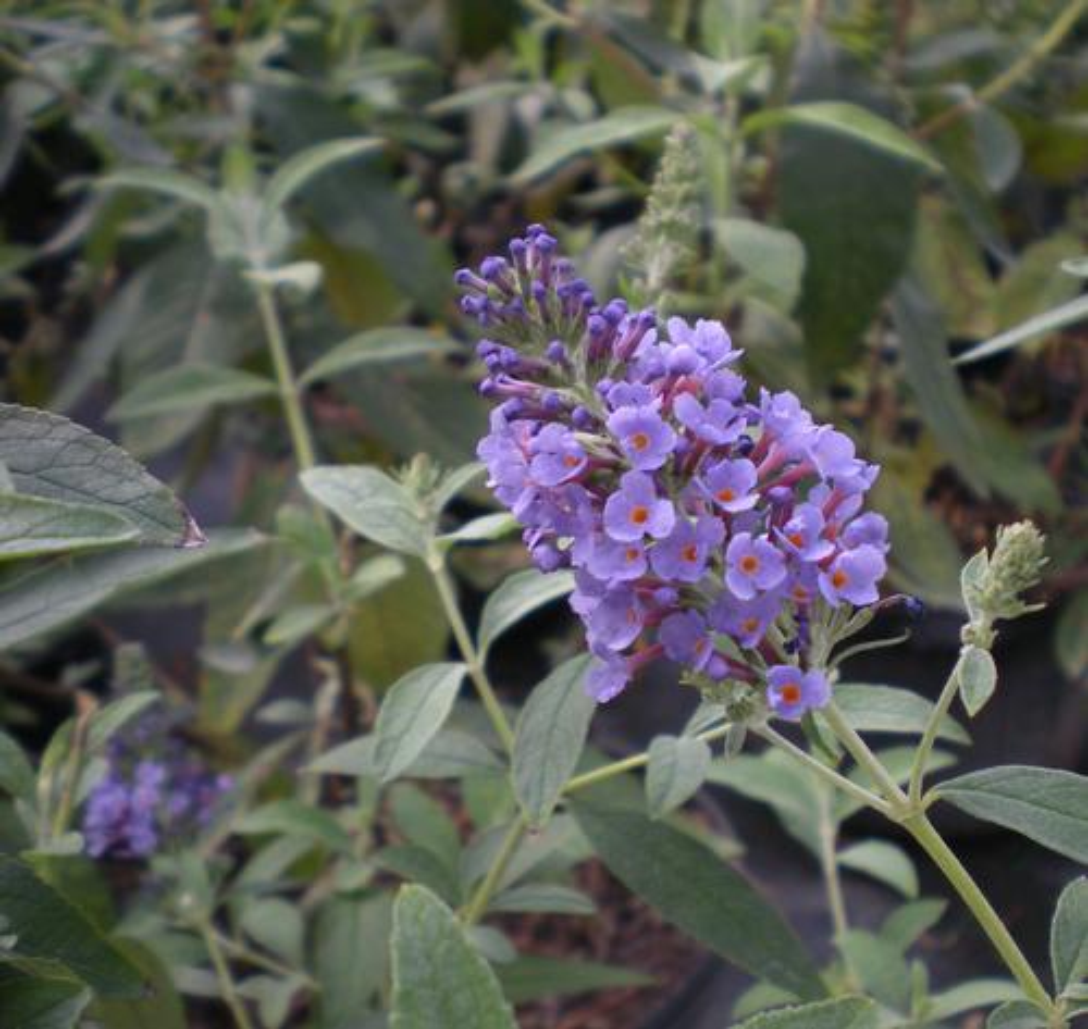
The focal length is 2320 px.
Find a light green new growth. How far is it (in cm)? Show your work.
Location: (666, 222)
Opposite edges: (647, 303), (688, 125)
Apparent size = sqrt((688 - 647)^2 + (303 - 125)^2) = 183 px
Actual size ≈ 3.6 cm
Depth = focal length * actual size / apparent size = 2320 * 3.6 / 183 = 45.6 cm
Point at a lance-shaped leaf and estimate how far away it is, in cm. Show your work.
Location: (699, 895)
Opposite edges: (573, 801), (825, 993)
Apparent size = sqrt((825 - 573)^2 + (993 - 801)^2) = 317 px
Actual size ≈ 6.2 cm
Depth = focal length * actual size / apparent size = 2320 * 6.2 / 317 = 45.4 cm
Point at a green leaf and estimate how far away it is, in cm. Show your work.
Location: (841, 209)
Opposite edges: (823, 35), (849, 362)
Apparent size = sqrt((849 - 823)^2 + (362 - 35)^2) = 328 px
Actual size ≈ 8.6 cm
Depth = focal length * actual size / apparent size = 2320 * 8.6 / 328 = 60.8 cm
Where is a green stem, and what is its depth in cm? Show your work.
Location: (980, 908)
Opposite edges: (915, 814), (1060, 1023)
Apparent size = sqrt((1060 - 915)^2 + (1023 - 814)^2) = 254 px
Actual size ≈ 4.3 cm
Depth = focal length * actual size / apparent size = 2320 * 4.3 / 254 = 39.3 cm
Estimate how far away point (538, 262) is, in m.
0.39
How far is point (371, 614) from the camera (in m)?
0.61
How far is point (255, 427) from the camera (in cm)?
77.9
